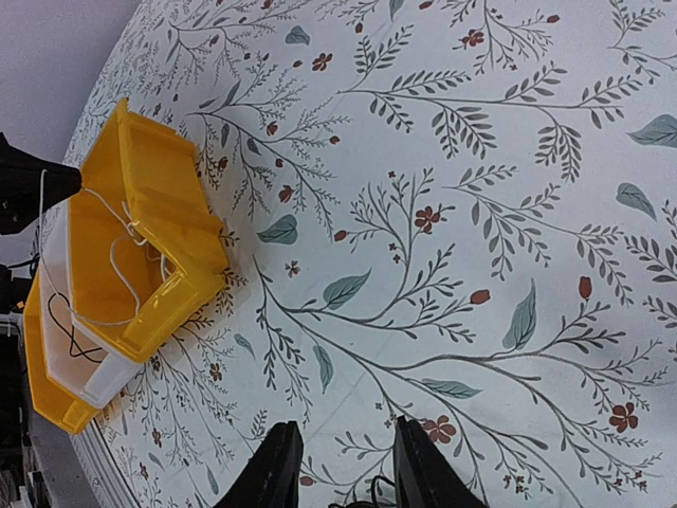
Question: Could you check if the point at (130, 323) is closer to the camera than 60 cm? Write 1 for yes and 0 for no.
Answer: 1

Question: Is it the point at (150, 370) or the point at (514, 169) that's closer to the camera?
Answer: the point at (514, 169)

Question: What distance separates the point at (471, 59) from the camera?
Answer: around 17.6 cm

